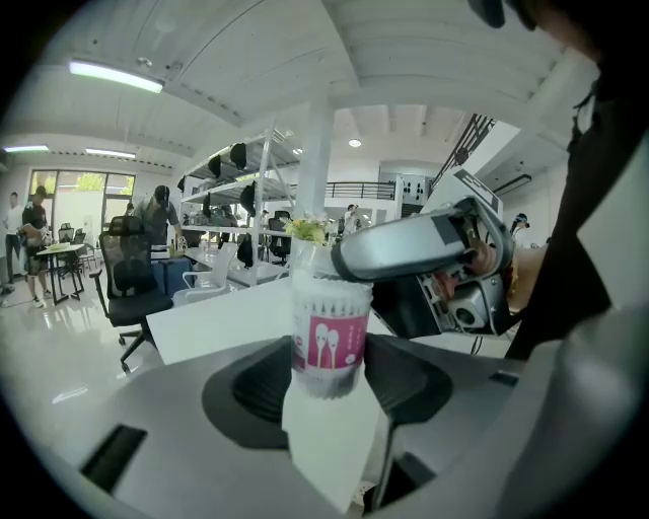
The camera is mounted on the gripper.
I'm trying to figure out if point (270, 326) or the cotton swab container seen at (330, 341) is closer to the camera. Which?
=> cotton swab container seen at (330, 341)
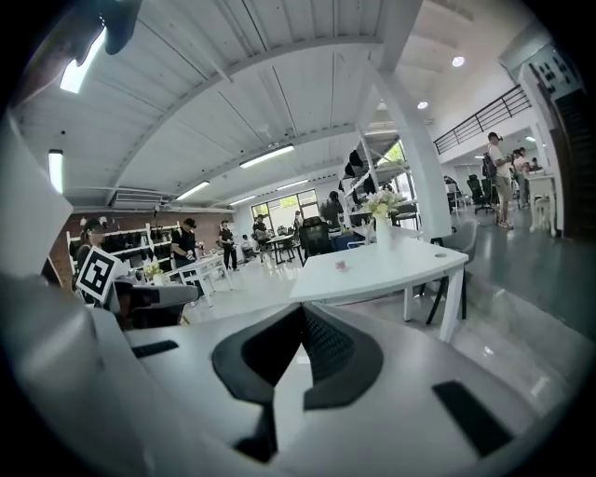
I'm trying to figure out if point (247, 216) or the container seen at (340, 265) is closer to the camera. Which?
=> container seen at (340, 265)
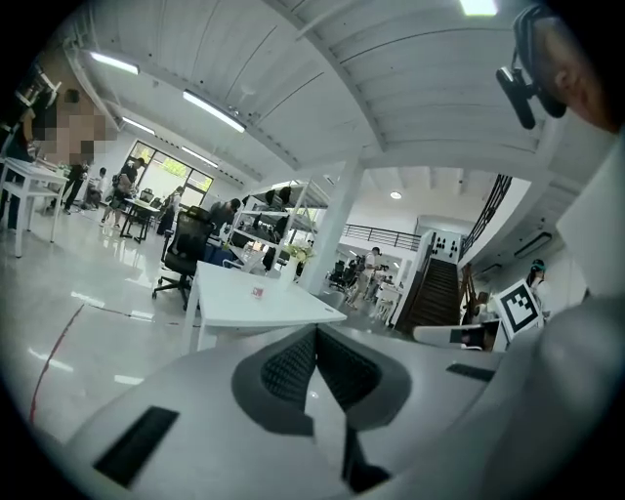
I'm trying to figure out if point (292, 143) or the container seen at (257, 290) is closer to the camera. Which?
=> container seen at (257, 290)
